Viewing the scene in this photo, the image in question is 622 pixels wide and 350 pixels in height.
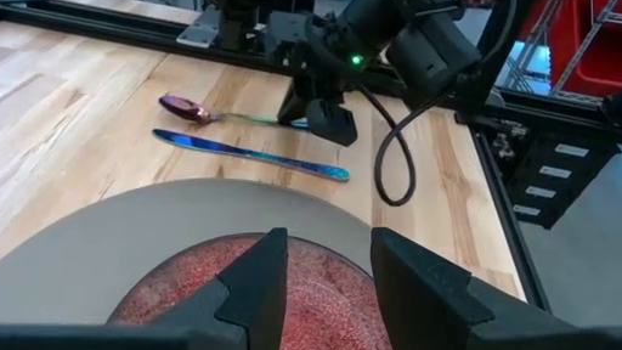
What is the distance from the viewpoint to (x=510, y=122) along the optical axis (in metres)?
0.603

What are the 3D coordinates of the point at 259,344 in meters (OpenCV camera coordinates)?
(-0.009, 0.029, 0.066)

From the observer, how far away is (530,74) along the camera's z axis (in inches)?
81.91

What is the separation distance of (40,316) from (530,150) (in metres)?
0.651

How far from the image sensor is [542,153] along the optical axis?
619 millimetres

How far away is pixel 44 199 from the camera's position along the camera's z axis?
1.130 feet

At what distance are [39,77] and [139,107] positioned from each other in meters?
0.144

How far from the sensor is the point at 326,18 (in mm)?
411

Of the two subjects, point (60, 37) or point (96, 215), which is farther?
point (60, 37)

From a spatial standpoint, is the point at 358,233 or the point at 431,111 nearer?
the point at 358,233

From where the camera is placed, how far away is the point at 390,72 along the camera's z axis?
2.036ft

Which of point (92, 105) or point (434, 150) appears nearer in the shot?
point (92, 105)

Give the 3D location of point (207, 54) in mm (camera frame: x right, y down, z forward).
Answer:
(-159, -184, 593)

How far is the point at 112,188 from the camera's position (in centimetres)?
36.8

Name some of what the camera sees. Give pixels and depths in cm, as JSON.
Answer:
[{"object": "red patterned plate", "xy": [323, 310], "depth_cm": 30.2}]

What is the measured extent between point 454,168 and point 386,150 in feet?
0.283

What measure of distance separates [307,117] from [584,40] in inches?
71.20

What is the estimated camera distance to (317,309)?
0.302m
